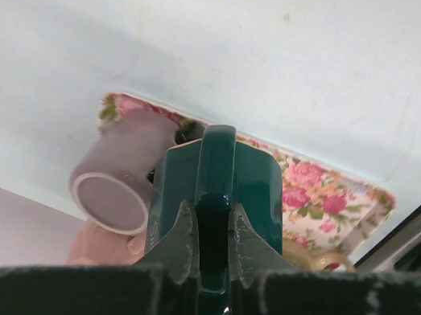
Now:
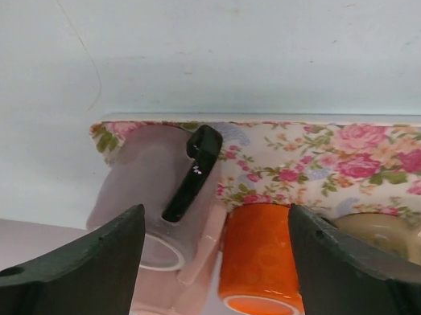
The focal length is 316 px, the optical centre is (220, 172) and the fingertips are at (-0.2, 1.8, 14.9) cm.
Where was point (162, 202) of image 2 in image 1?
[147, 166]
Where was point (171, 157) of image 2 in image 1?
[162, 138]
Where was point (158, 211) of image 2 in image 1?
[144, 173]
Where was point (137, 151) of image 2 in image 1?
[135, 127]
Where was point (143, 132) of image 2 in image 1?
[144, 116]
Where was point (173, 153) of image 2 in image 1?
[164, 136]
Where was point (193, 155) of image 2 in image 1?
[178, 141]
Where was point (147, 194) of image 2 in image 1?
[137, 158]
